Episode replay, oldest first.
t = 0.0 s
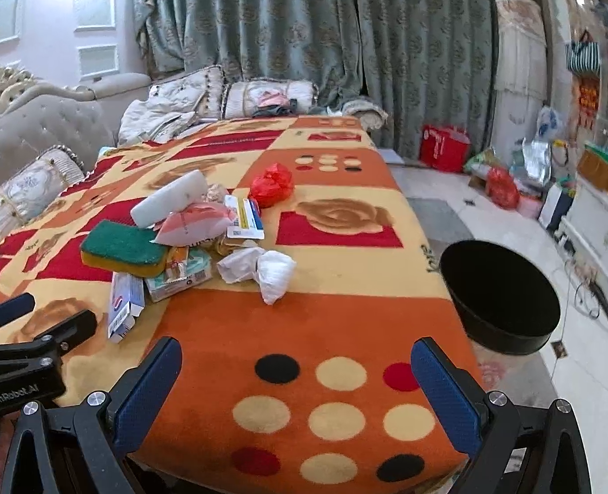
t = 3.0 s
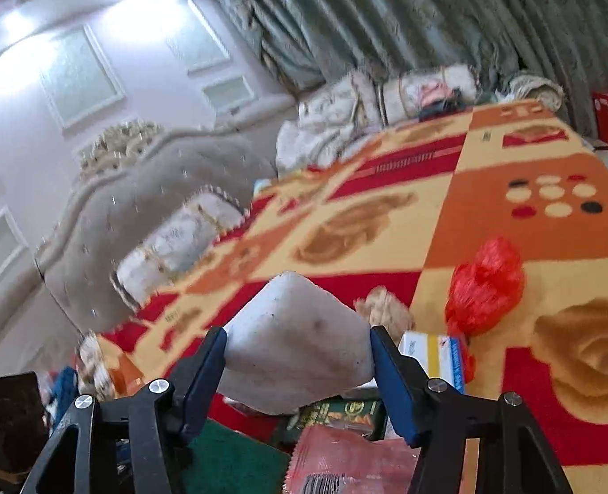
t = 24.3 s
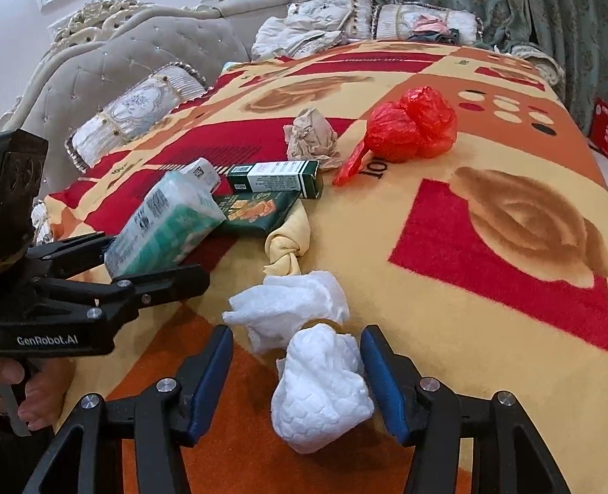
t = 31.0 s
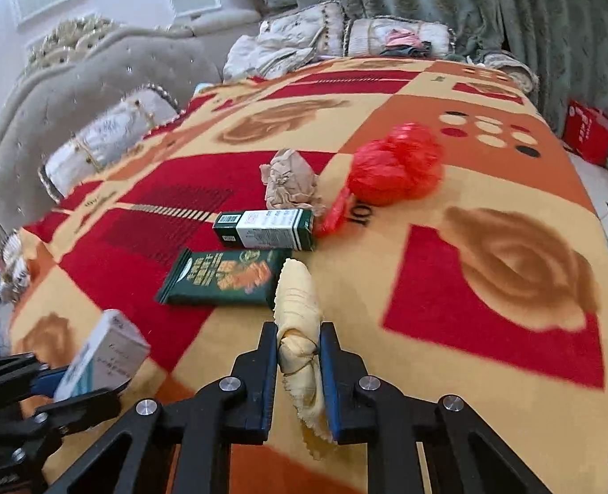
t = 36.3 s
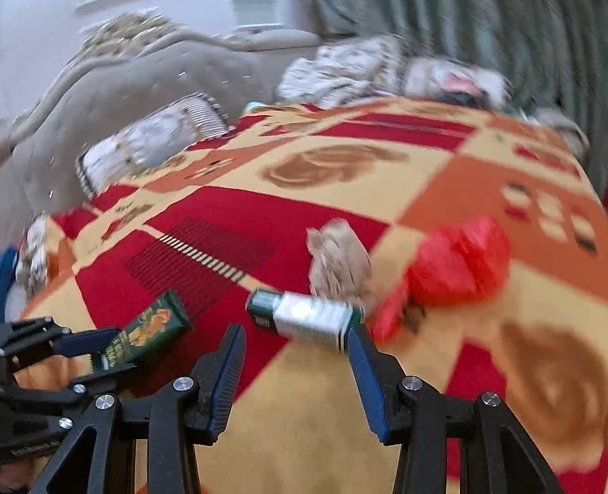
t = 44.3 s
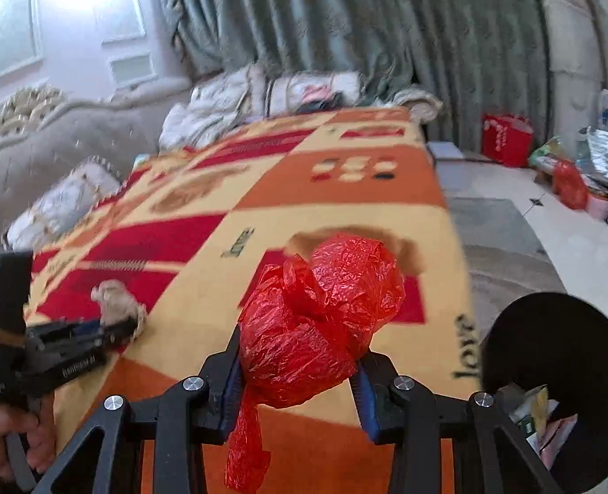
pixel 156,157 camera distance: 1068mm
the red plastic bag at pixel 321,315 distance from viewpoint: 87mm
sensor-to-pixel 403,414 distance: 62mm
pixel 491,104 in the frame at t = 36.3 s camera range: 989mm
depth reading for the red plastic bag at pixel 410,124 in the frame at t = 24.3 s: 181mm
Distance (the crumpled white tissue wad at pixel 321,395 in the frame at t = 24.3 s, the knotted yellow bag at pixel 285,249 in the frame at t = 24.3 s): 93mm
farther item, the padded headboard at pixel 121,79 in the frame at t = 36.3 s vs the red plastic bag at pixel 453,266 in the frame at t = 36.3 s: the padded headboard
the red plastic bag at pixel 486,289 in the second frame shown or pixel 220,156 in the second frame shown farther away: pixel 220,156 in the second frame shown
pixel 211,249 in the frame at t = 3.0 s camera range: 969mm
